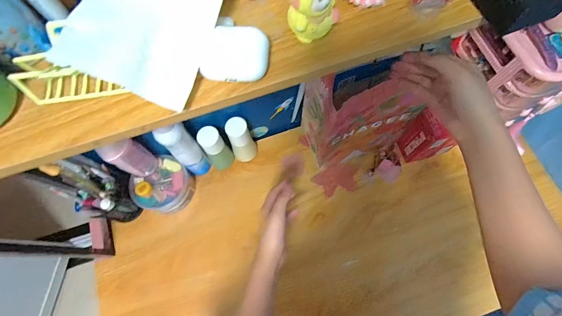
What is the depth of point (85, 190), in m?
0.519
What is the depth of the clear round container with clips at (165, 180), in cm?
64.5
